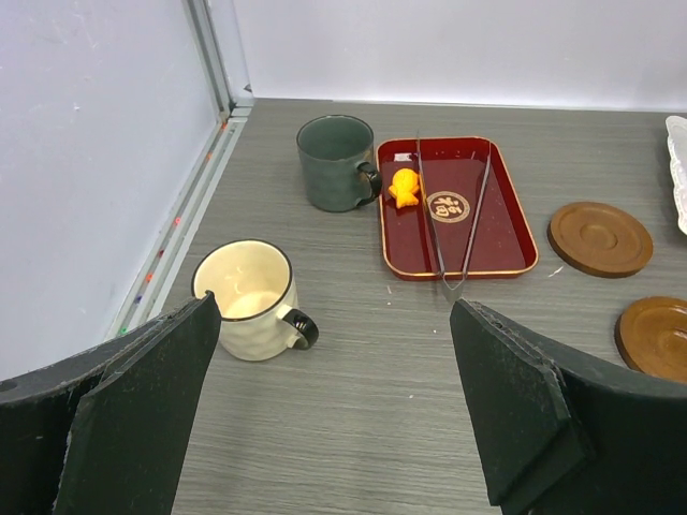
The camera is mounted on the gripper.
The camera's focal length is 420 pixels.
If the dark red tray located at [505, 251] were pushed to the right in the image, would it end up nearer the photo's centre?
A) yes
B) no
B) no
Facing the lens head-on, would the coaster located at [595, 236] be off to your right or left?
A) right
B) left
B) left
